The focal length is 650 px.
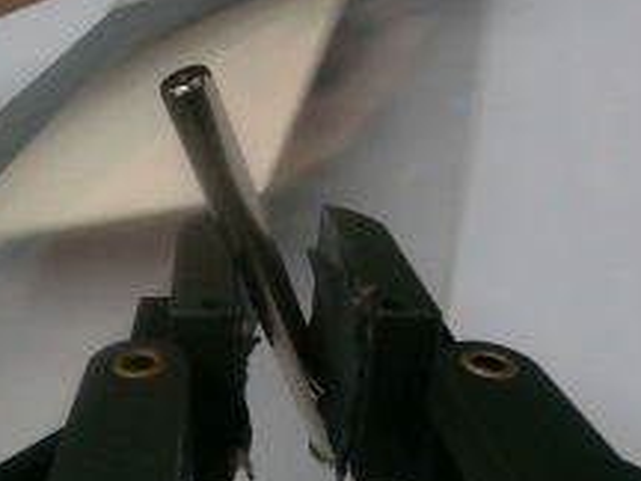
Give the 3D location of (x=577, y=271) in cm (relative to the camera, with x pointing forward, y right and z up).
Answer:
(21.7, 7.9, -1.0)

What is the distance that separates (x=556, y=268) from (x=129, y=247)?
0.16 metres

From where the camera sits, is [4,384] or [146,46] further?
[146,46]

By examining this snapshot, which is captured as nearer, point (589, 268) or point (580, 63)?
point (589, 268)

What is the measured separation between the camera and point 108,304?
0.779 feet

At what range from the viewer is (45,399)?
21.1 cm

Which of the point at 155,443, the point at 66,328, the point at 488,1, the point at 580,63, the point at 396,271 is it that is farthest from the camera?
the point at 488,1

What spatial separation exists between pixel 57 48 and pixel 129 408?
40.0 centimetres

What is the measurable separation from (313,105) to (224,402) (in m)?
0.24

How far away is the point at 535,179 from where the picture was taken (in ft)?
0.81

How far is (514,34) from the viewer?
316 millimetres

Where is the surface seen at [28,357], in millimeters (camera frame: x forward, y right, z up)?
(226, -108, -44)

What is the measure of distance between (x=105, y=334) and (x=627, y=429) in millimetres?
163

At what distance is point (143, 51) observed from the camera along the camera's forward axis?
37.5cm

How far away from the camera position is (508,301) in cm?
21.3

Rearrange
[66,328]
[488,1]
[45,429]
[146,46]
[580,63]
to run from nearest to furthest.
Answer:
[45,429] → [66,328] → [580,63] → [488,1] → [146,46]

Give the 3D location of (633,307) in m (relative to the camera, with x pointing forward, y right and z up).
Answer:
(0.206, 0.090, -0.019)

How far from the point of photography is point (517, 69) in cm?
29.6

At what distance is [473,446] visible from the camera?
0.06 meters

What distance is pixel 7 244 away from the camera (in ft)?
0.89

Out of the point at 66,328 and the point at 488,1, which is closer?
the point at 66,328

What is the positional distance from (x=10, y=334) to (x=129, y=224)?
6.7cm
